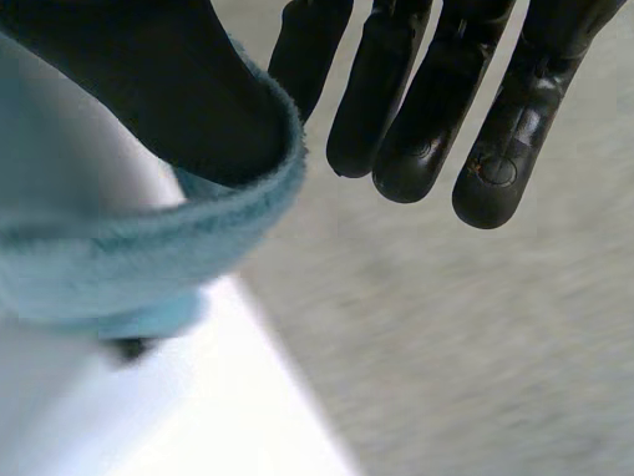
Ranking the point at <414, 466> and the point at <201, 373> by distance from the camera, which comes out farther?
The point at <414, 466>

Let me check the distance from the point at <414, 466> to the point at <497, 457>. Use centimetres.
10.3 cm

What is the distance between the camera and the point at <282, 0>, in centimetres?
58.6 cm

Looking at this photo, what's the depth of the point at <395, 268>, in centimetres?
60.1 cm

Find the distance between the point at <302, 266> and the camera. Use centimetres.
62.2 cm

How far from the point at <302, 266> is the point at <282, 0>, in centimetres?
32.8 cm

